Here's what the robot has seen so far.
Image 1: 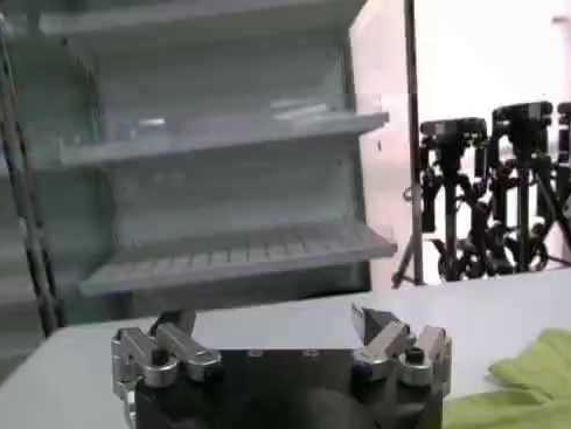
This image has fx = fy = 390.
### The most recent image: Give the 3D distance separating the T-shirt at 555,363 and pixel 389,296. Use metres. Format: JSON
{"estimate_m": 0.24}

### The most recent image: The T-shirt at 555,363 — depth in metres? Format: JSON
{"estimate_m": 0.43}

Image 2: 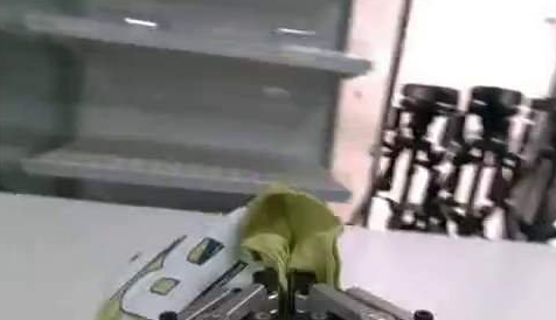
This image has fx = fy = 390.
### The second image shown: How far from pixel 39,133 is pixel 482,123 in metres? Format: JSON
{"estimate_m": 1.42}

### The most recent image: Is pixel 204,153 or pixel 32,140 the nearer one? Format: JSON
{"estimate": "pixel 32,140"}

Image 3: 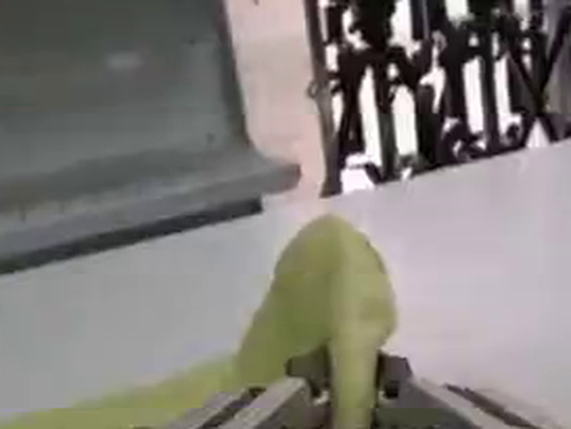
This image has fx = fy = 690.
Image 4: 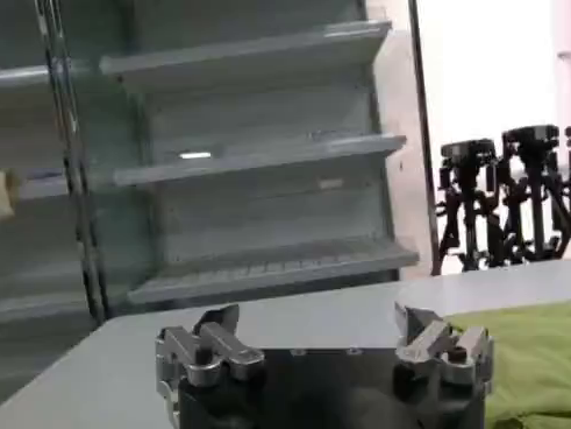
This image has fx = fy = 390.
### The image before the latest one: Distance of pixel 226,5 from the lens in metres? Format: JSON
{"estimate_m": 1.37}

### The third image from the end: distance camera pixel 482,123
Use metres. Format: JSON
{"estimate_m": 1.34}

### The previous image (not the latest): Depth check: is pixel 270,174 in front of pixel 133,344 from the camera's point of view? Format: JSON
{"estimate": false}

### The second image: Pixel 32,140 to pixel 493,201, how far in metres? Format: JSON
{"estimate_m": 1.58}

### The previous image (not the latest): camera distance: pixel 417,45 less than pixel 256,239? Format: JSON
{"estimate": false}

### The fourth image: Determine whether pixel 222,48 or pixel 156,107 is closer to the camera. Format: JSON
{"estimate": "pixel 222,48"}

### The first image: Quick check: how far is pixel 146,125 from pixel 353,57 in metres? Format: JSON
{"estimate_m": 0.78}

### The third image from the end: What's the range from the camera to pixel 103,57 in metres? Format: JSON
{"estimate_m": 1.30}

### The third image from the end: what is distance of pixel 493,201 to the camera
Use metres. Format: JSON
{"estimate_m": 1.48}

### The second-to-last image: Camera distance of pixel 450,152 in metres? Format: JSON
{"estimate_m": 1.32}

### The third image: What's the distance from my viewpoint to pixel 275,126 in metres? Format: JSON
{"estimate_m": 1.45}

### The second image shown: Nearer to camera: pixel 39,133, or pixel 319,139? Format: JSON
{"estimate": "pixel 39,133"}

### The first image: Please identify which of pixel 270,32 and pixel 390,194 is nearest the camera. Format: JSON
{"estimate": "pixel 270,32"}

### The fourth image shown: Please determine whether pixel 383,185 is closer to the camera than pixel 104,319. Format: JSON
{"estimate": false}

